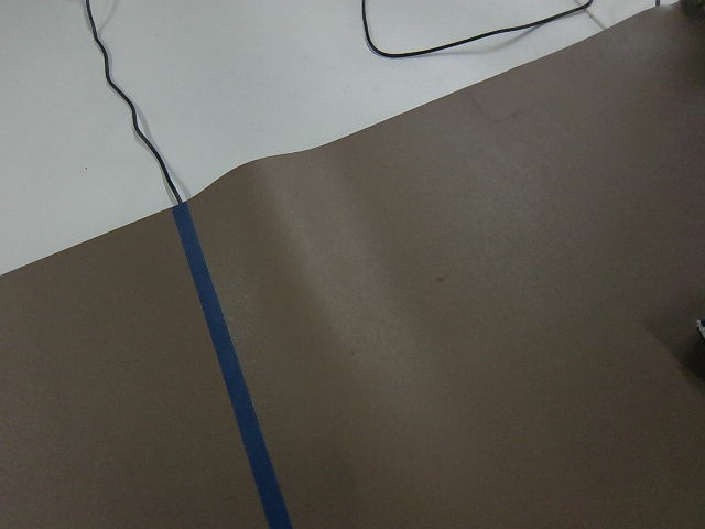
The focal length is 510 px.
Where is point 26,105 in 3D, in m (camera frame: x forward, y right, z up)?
(0.528, -0.338, 0.168)

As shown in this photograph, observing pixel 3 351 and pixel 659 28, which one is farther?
pixel 659 28

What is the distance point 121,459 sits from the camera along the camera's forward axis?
25.4 cm

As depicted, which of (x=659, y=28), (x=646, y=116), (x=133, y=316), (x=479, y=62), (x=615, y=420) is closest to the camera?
(x=615, y=420)

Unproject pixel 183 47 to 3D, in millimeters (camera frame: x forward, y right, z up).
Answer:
(542, -179, 232)

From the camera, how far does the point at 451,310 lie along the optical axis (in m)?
0.27

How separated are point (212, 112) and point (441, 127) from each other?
0.26m

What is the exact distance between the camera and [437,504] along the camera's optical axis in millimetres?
229

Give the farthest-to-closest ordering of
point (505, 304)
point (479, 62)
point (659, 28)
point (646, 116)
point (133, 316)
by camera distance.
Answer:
1. point (479, 62)
2. point (659, 28)
3. point (646, 116)
4. point (133, 316)
5. point (505, 304)

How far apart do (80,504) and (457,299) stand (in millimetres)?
213

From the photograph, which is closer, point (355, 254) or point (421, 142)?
point (355, 254)

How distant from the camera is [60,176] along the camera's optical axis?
47.9 centimetres

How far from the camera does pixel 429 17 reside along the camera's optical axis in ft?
1.72

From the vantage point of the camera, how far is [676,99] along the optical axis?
0.32 meters

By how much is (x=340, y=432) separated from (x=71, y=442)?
13.9 cm

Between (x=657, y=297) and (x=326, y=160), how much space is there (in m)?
0.20

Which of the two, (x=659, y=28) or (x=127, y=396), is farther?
(x=659, y=28)

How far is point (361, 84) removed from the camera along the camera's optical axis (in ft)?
1.62

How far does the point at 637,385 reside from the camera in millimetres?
243

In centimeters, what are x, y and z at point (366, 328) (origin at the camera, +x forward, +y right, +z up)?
(27.0, 0.7, -3.2)

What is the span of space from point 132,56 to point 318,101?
0.723 feet

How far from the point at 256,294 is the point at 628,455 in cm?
19.9

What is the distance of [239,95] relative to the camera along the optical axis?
1.648 ft
